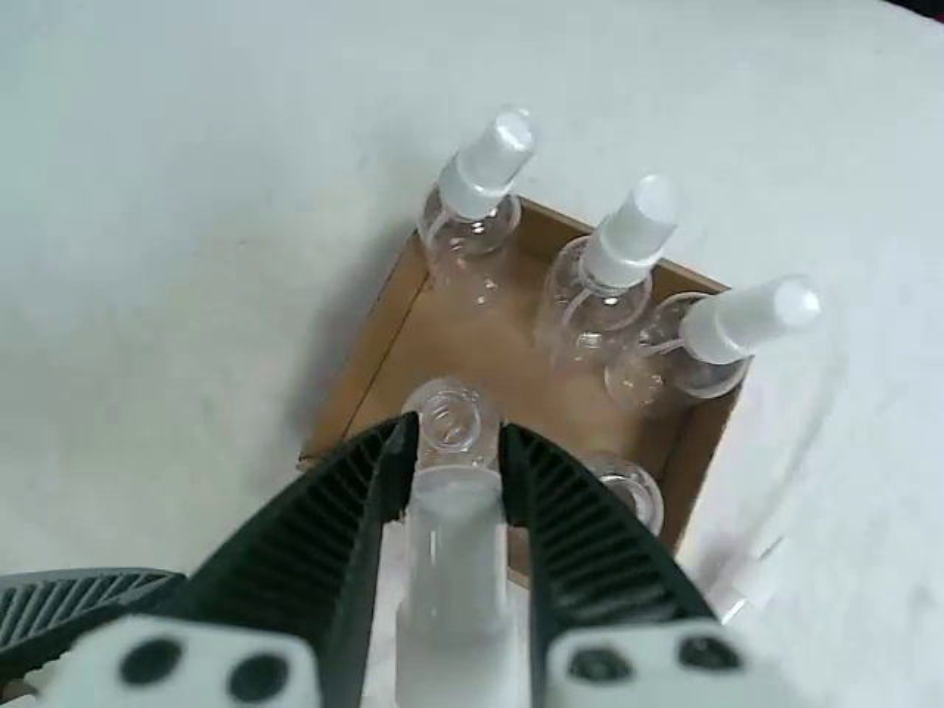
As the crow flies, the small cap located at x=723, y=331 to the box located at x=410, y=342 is 17.9 cm.
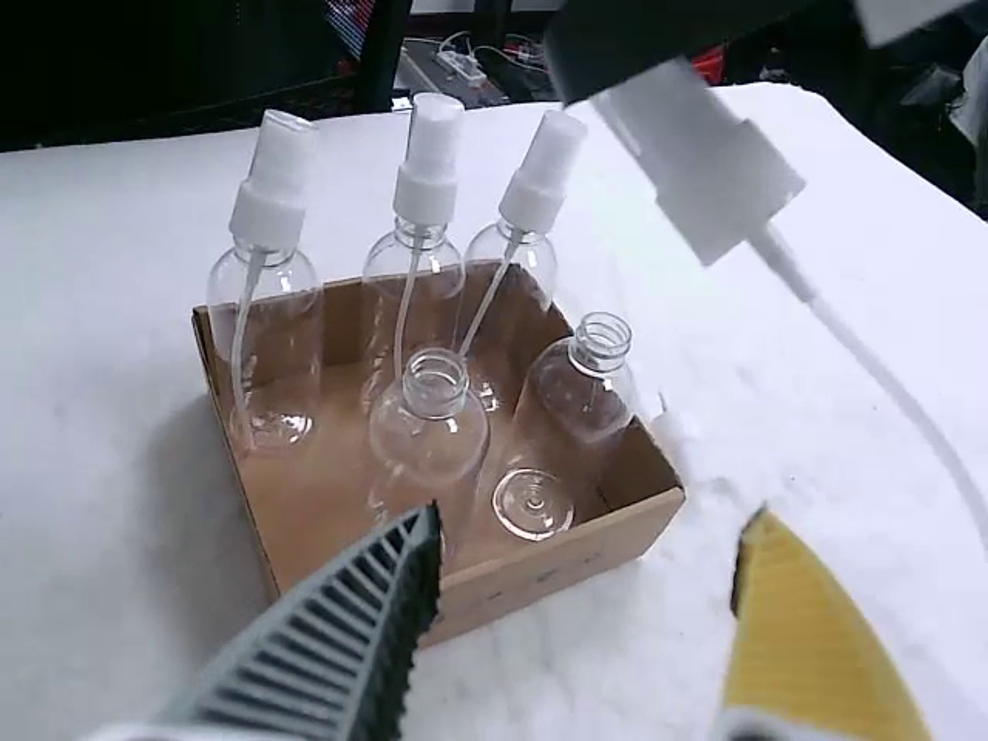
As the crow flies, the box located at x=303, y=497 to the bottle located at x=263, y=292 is 10.0 cm.
